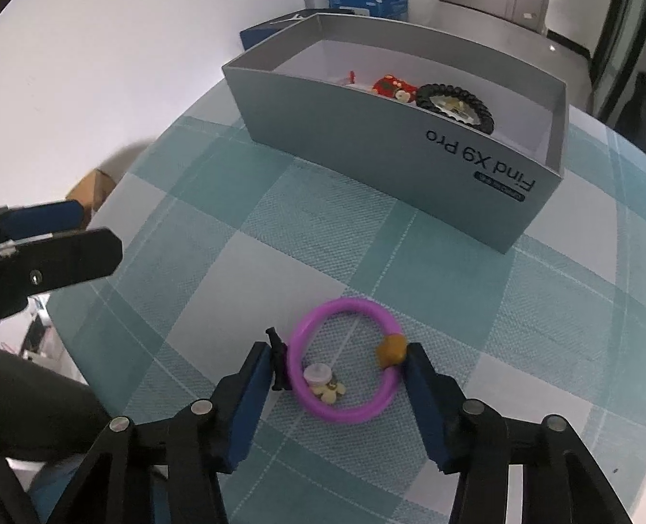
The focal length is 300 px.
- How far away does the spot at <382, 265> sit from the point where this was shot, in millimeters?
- approx. 140mm
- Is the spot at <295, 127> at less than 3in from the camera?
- no
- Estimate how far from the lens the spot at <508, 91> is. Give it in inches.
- approx. 5.3in
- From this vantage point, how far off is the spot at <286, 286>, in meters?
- approx. 0.143m
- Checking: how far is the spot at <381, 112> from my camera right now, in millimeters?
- approx. 110mm
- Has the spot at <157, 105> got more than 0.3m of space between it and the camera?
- yes
